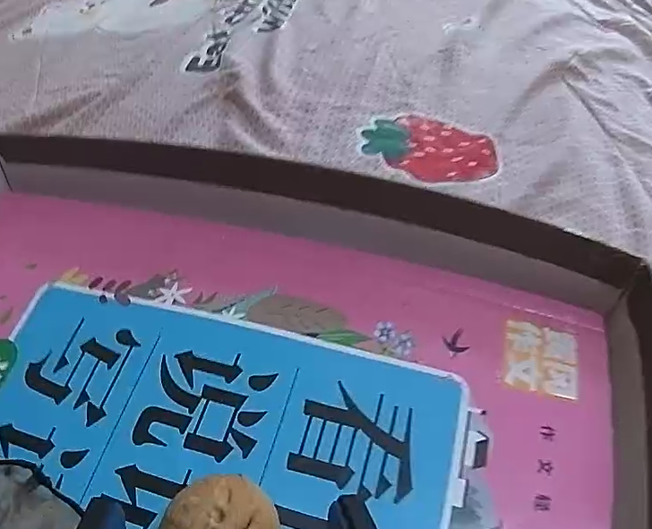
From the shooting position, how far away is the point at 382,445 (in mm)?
166

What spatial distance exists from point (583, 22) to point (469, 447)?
1.377 feet

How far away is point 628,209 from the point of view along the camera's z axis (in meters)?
0.266

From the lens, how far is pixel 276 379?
0.180m

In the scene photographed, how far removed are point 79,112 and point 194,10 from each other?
5.52 inches

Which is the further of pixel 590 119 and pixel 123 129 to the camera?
pixel 590 119

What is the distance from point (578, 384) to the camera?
186 millimetres

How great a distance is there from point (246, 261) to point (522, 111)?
0.203 meters

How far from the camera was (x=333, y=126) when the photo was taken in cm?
28.6

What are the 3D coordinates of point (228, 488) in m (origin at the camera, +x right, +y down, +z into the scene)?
(-0.024, 0.056, 0.129)

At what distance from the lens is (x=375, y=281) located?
0.695ft

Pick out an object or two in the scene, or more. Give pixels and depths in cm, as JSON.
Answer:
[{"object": "book", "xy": [325, 422], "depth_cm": 17.0}]

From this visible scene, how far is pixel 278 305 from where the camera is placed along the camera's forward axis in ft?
0.658

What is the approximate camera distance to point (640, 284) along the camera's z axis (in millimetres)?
196

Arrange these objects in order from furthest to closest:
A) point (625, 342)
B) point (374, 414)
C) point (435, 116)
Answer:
point (435, 116)
point (625, 342)
point (374, 414)

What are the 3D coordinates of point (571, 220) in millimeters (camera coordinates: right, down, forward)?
(123, -26, 256)

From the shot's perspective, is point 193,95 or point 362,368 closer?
point 362,368

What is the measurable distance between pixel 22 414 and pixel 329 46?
0.284 m
